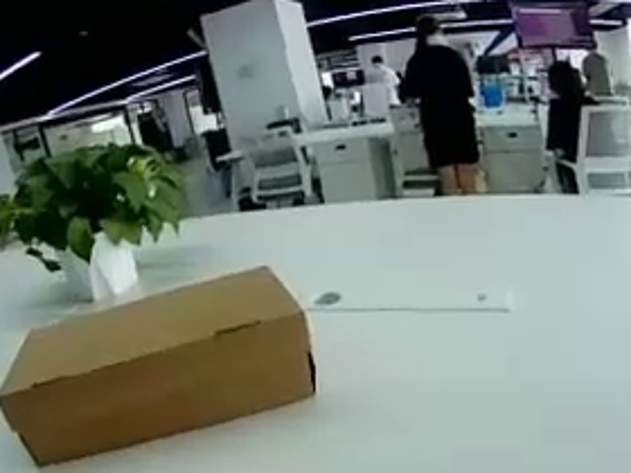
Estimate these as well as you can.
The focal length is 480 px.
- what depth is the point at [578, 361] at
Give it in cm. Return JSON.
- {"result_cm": 41.6}
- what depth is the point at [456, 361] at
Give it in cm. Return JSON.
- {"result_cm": 45.8}
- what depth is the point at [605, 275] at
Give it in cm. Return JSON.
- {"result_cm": 59.1}
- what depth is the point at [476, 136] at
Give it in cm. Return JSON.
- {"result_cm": 277.0}
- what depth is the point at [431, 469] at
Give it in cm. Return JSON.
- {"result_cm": 31.9}
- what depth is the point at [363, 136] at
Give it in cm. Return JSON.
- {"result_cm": 321.9}
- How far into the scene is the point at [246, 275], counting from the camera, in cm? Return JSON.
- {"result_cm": 52.4}
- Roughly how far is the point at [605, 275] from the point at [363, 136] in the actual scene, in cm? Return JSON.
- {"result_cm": 272.7}
